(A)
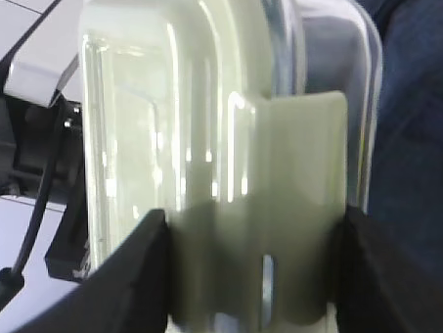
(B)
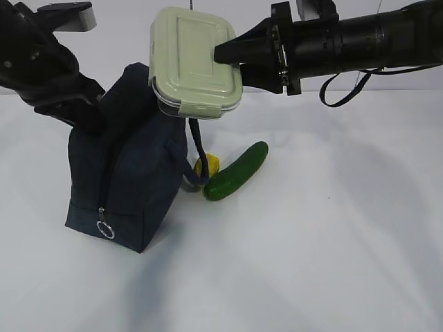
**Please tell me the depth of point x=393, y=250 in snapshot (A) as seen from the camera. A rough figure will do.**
9cm.

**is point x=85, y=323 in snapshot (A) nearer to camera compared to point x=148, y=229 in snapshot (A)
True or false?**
True.

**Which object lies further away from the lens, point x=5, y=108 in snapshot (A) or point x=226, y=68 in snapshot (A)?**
Point x=5, y=108 in snapshot (A).

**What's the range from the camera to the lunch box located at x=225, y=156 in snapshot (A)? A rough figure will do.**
9cm.

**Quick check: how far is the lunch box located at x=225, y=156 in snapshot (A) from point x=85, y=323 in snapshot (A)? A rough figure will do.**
4cm.

